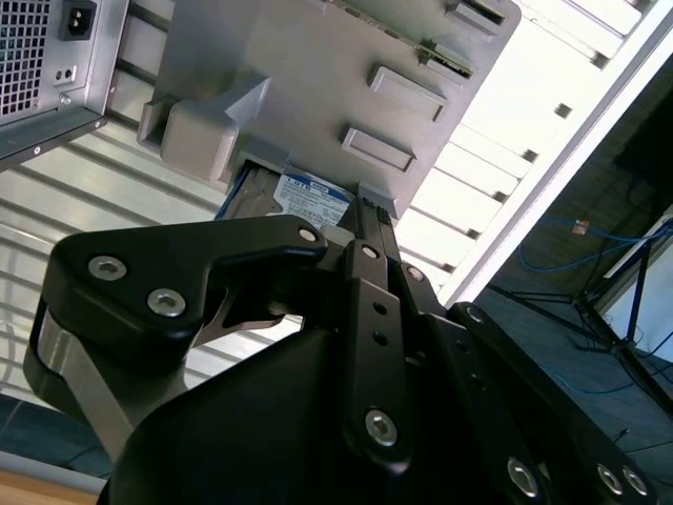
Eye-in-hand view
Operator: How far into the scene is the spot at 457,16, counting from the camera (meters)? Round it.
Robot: Roughly 0.28 m
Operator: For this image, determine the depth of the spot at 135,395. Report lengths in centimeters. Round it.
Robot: Roughly 7 cm
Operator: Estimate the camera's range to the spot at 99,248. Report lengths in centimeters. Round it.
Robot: Roughly 8 cm
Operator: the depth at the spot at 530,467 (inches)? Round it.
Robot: Roughly 3 in
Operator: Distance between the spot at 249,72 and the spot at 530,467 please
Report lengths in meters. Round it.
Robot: Roughly 0.30 m
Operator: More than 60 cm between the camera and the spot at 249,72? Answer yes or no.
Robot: No
